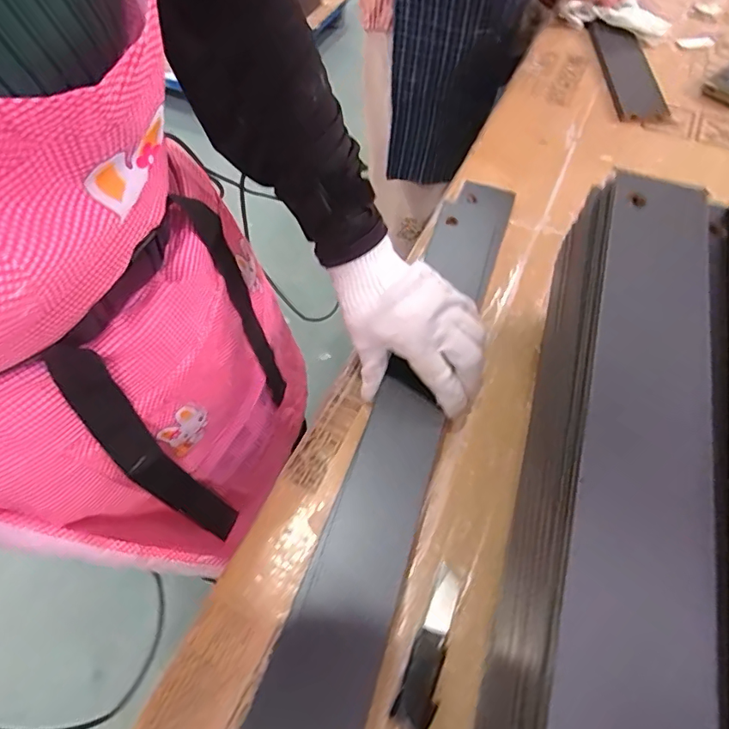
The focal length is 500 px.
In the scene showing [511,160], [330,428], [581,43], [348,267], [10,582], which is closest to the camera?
[348,267]

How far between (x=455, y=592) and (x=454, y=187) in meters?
0.456

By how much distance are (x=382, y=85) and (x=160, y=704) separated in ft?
3.196

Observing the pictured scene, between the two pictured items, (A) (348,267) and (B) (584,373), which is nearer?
(B) (584,373)

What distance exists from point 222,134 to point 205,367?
0.574 feet

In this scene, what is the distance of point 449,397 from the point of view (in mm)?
415

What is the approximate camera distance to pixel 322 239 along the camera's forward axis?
15.57 inches

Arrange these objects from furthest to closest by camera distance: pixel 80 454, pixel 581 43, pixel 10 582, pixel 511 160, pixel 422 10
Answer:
1. pixel 10 582
2. pixel 422 10
3. pixel 581 43
4. pixel 511 160
5. pixel 80 454

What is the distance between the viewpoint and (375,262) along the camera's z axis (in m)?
0.399

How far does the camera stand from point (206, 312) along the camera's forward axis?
379 mm

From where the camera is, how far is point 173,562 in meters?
0.434

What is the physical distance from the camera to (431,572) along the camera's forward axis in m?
0.386

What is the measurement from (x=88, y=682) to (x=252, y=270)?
942 millimetres

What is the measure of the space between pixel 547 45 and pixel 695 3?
8.80 inches

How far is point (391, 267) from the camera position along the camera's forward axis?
0.404 meters

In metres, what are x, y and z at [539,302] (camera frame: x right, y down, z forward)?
(0.176, -0.064, 0.499)

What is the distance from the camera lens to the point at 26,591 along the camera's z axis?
107.7cm

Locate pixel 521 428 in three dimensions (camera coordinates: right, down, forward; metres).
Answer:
(0.139, 0.054, 0.445)

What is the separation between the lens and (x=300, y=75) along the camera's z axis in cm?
33.2

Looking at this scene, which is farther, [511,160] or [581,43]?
[581,43]

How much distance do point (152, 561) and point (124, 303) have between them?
0.223 metres

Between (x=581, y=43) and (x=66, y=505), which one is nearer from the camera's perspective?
(x=66, y=505)

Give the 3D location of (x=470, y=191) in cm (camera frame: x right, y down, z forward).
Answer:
(12.4, -20.1, 56.7)
